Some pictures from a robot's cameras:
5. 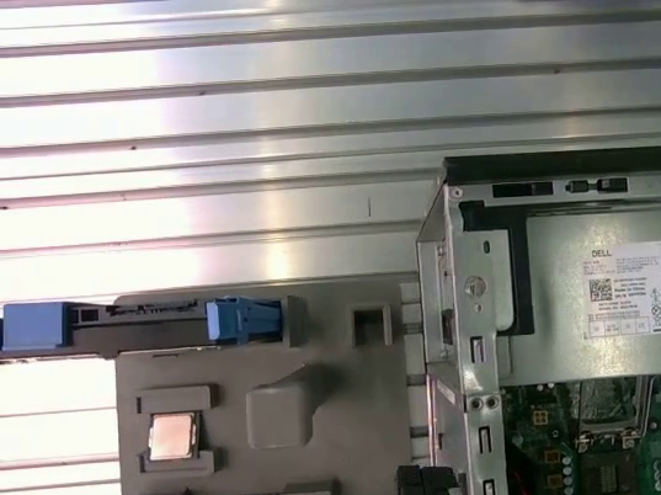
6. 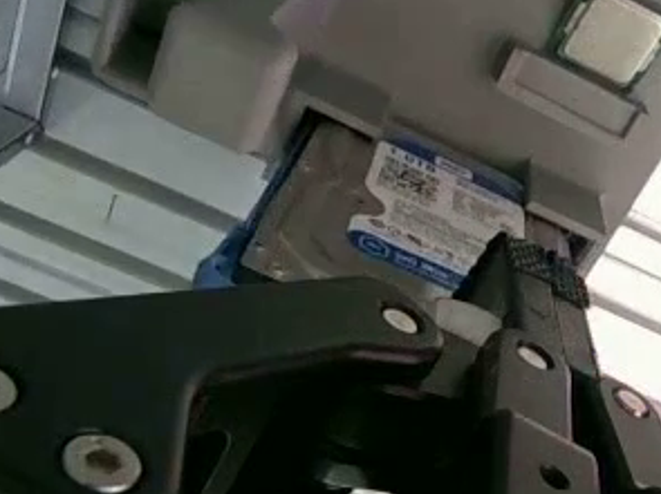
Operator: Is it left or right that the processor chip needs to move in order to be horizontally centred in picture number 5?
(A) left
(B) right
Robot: B
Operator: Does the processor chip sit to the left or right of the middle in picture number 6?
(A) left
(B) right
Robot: B
